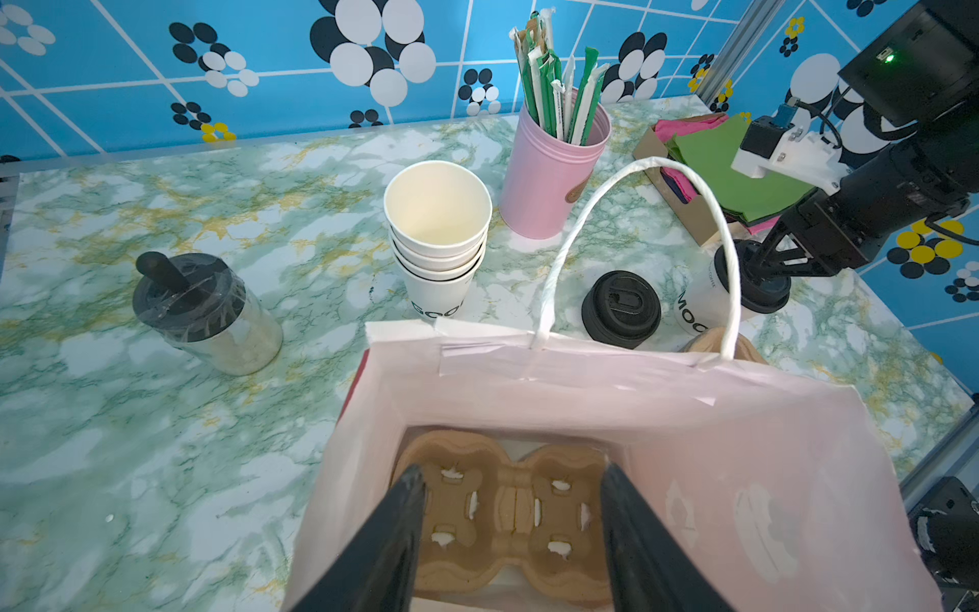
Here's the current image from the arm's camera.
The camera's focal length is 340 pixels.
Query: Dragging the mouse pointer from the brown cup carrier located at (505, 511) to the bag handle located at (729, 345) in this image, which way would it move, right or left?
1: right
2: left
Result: 1: right
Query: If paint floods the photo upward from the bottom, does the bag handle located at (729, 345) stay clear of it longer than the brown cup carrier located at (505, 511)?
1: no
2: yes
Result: 2: yes
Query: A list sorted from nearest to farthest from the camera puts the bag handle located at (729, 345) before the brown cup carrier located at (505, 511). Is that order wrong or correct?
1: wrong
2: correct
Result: 2: correct
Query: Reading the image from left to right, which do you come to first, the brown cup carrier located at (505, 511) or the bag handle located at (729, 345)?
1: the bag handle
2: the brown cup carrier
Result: 2: the brown cup carrier
